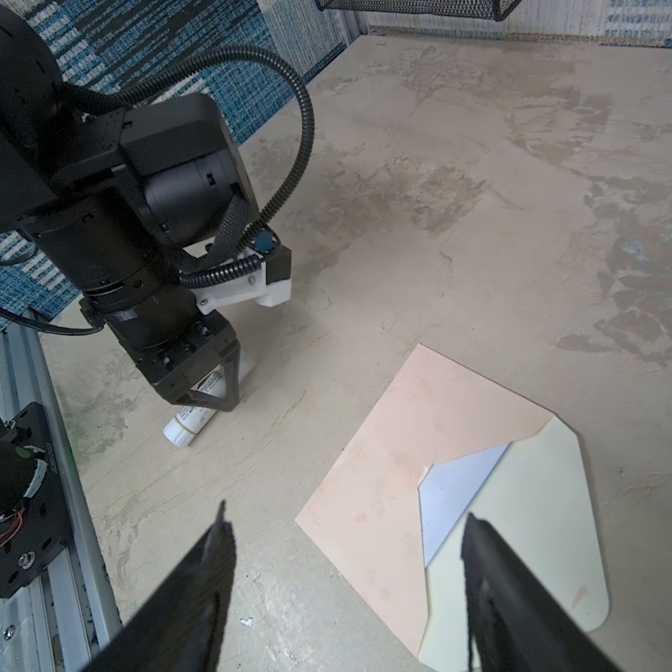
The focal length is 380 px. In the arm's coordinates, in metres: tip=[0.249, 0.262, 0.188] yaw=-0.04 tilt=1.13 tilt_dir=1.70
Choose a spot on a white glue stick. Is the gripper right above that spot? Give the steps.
White glue stick: pixel (185, 423)
Where the gripper would land: (444, 593)
Offset right in the image ≈ -0.211 m
Offset up in the image ≈ 0.126 m
Image right, in the arm's axes = (cos(yaw), sin(yaw)) = (cos(-0.04), sin(-0.04)) = (0.999, -0.040)
Image up, in the arm's axes = (-sin(yaw), cos(yaw)) = (0.040, 0.999)
Move = offset right * image right + offset up * image up = -0.211 * (0.999, -0.040) + 0.126 * (0.040, 0.999) = (-0.206, 0.134) m
Target = tip + move = (0.249, 0.262) + (-0.206, 0.134) = (0.043, 0.396) m
Length of the move = sqrt((-0.206)^2 + 0.134^2) = 0.246 m
Lined up (within 0.02 m)? 0.246 >= 0.02, so no
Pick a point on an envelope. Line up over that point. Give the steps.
Envelope: pixel (443, 414)
Where the gripper would land: (444, 593)
Offset right in the image ≈ 0.015 m
Offset up in the image ≈ 0.104 m
Image right, in the arm's axes = (cos(yaw), sin(yaw)) = (cos(-0.04), sin(-0.04)) = (0.999, -0.040)
Image up, in the arm's axes = (-sin(yaw), cos(yaw)) = (0.040, 0.999)
Move = offset right * image right + offset up * image up = 0.015 * (0.999, -0.040) + 0.104 * (0.040, 0.999) = (0.019, 0.103) m
Target = tip + move = (0.249, 0.262) + (0.019, 0.103) = (0.268, 0.365) m
Length of the move = sqrt(0.019^2 + 0.103^2) = 0.105 m
Lined up to begin with (within 0.02 m)? 0.105 >= 0.02, so no
